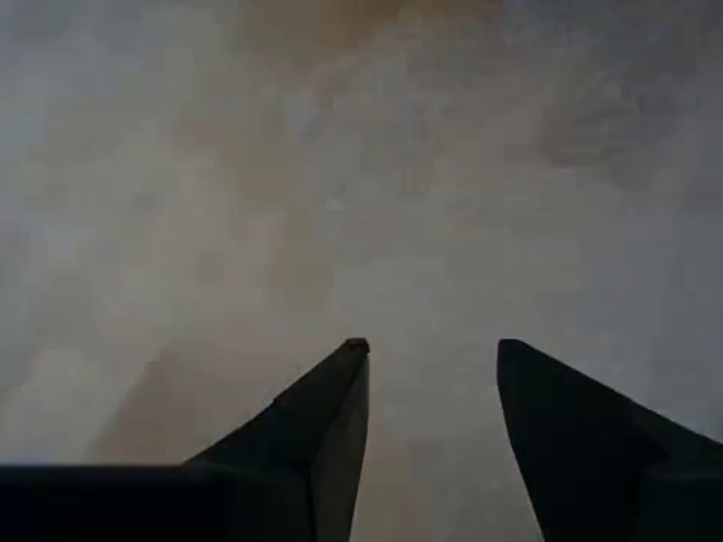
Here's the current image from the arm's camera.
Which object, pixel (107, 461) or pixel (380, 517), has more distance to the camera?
pixel (107, 461)
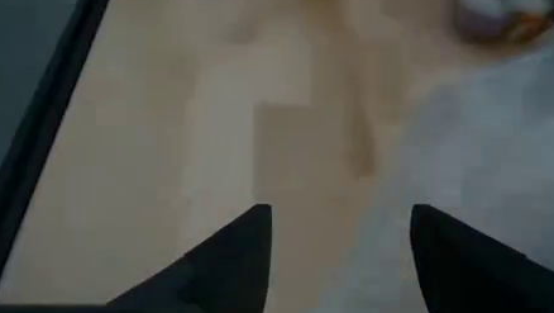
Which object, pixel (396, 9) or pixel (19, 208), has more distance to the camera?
pixel (396, 9)
